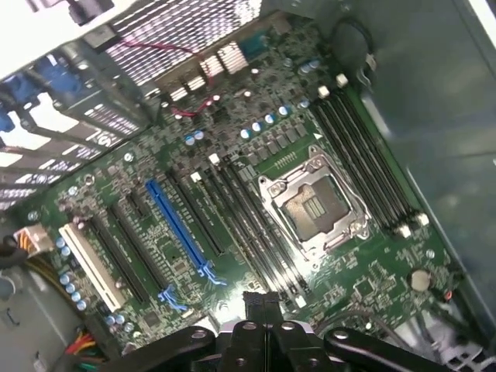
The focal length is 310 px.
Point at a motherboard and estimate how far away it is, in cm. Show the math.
Position in the image: (276, 190)
Edges: (101, 319), (382, 140)
Span in the image = sqrt((382 - 101)^2 + (319 - 140)^2) = 333 px
Physical span: about 31.0 cm
Distance = focal length * physical span / span in the image = 310 * 31.0 / 333 = 28.9 cm
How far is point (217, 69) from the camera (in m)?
0.254
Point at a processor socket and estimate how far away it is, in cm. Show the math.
Position in the image: (312, 201)
Edges: (283, 229), (347, 183)
Span in the image = sqrt((347 - 283)^2 + (229 - 183)^2) = 79 px
Physical span: about 7.5 cm
Distance = focal length * physical span / span in the image = 310 * 7.5 / 79 = 29.4 cm
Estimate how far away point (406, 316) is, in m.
0.297
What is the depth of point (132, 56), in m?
0.196
